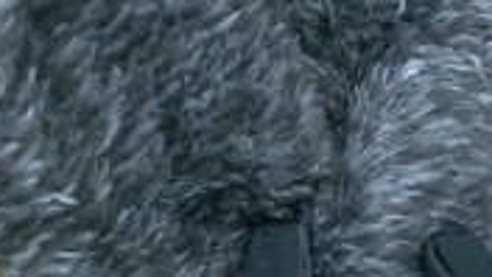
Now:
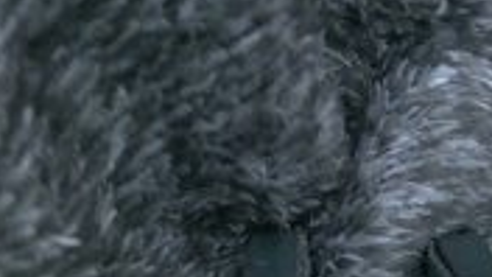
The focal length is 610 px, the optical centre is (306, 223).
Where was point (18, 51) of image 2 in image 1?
moved
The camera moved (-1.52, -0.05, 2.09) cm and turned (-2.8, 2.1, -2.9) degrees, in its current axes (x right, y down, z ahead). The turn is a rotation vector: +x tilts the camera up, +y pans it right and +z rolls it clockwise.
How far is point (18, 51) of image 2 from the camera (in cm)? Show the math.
In image 1: it moved, so can't triangulate
Estimated depth ~ 7.4 cm
